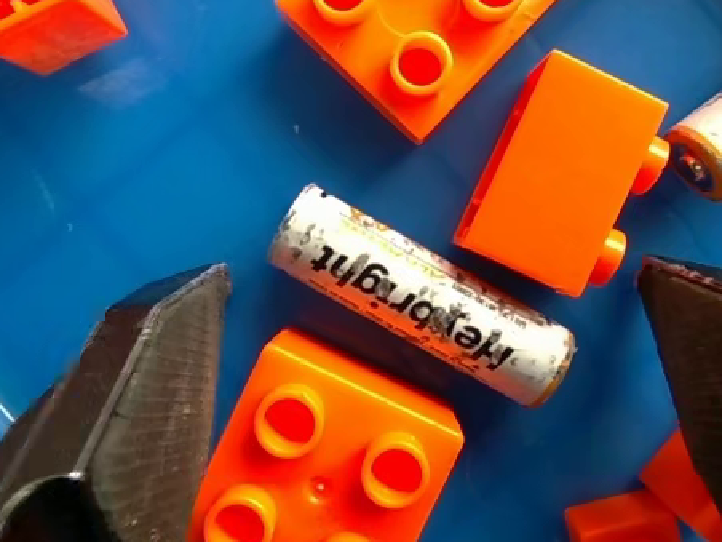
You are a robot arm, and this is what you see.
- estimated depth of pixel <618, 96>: 8.9cm
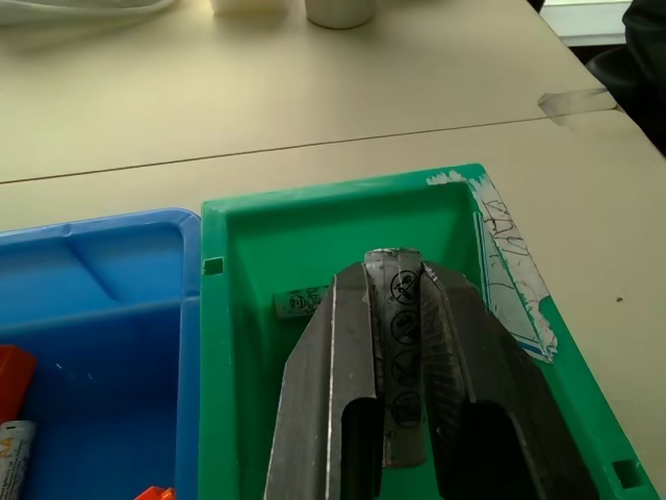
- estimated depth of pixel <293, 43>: 38.2cm
